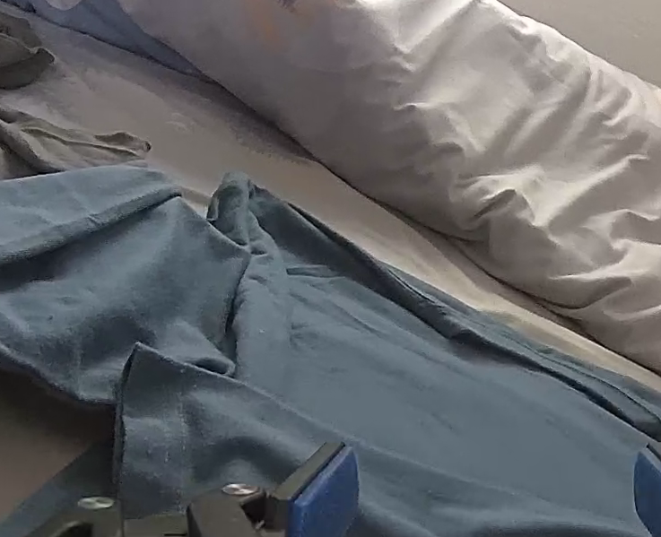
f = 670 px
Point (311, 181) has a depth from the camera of 0.57 m.
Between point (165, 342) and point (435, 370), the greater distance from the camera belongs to point (435, 370).
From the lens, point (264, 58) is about 0.58 m away.
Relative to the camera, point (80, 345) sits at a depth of 0.22 m.
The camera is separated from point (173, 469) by 0.21 m.
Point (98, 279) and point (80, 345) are 0.04 m apart.
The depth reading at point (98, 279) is 0.26 m.
